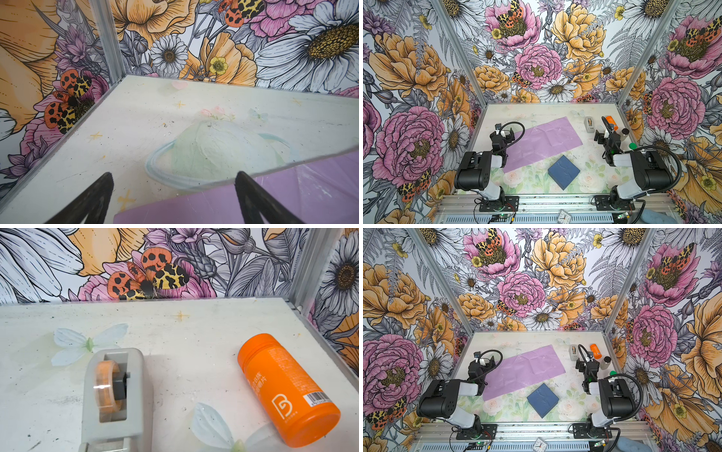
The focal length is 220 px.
I'd like to know the distance between the orange bottle at (289,390) and the spot at pixel (131,364). [centimeters] A rough figure will do.
15 cm
Is the orange bottle at (289,390) more than 14 cm from where the picture was taken?
yes
Answer this for the image: the spot at pixel (88,409) closer to the camera than the spot at pixel (163,272)?
yes
